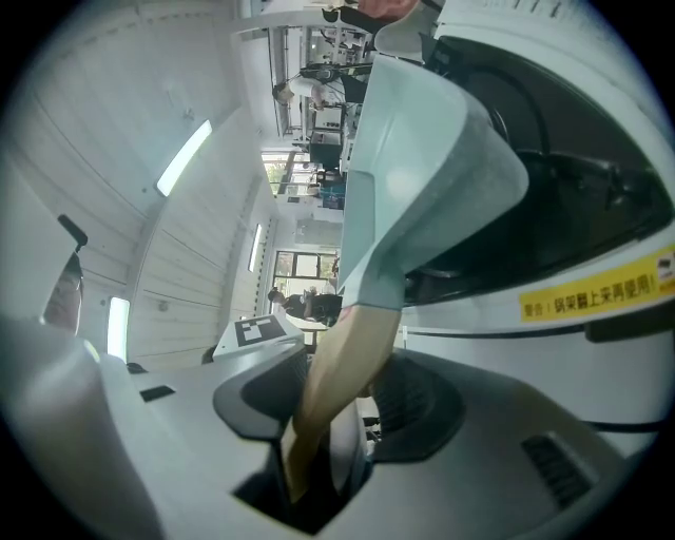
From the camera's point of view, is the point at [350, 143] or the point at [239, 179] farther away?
The point at [239, 179].

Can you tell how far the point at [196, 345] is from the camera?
Approximately 1.86 m.

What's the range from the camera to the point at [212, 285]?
Approximately 2.37 m.

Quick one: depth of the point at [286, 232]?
Approximately 4.93 m.

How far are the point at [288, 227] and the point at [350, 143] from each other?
Approximately 3.67 m.

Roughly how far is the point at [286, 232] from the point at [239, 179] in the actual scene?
Approximately 2.27 m.

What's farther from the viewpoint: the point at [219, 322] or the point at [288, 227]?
The point at [288, 227].

